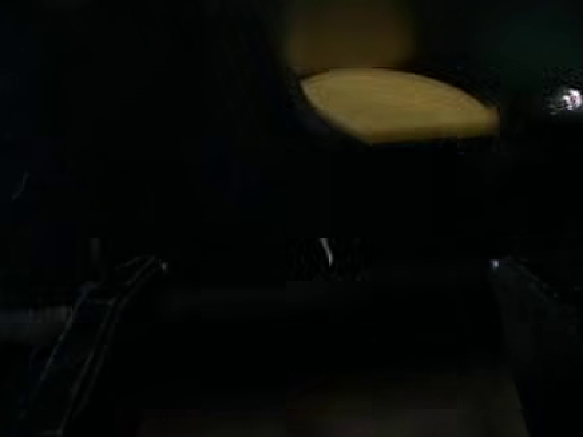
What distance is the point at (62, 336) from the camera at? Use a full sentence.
The point at (62, 336) lies at roughly 79 millimetres from the camera.
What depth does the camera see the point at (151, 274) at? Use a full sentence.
The point at (151, 274) is at a depth of 96 millimetres.
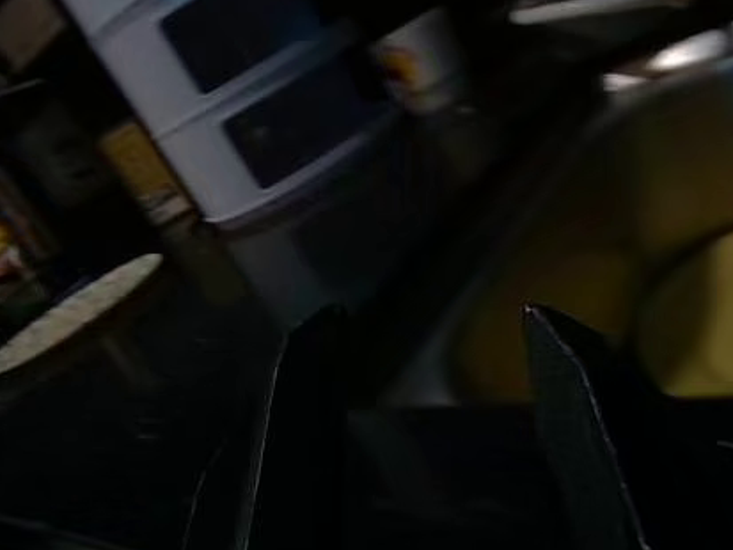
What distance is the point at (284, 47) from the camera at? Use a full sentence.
The point at (284, 47) lies at roughly 619 millimetres from the camera.
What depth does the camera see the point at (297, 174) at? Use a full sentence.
The point at (297, 174) is at a depth of 628 millimetres.
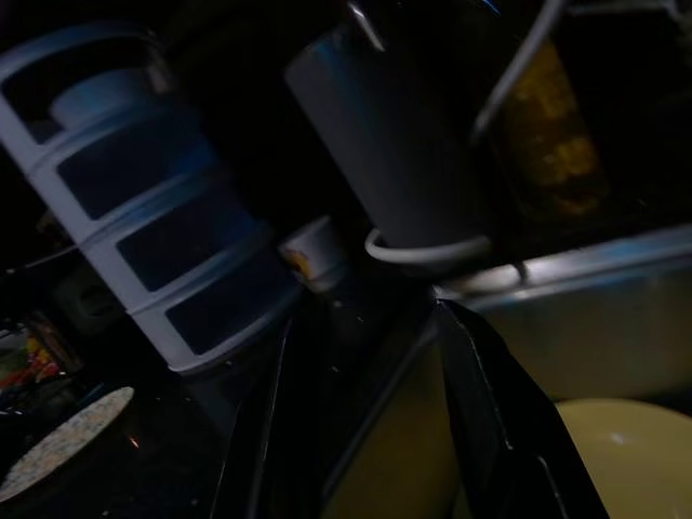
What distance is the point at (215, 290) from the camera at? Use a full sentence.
The point at (215, 290) lies at roughly 526 millimetres from the camera.
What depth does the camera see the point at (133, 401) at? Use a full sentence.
The point at (133, 401) is at a depth of 582 millimetres.
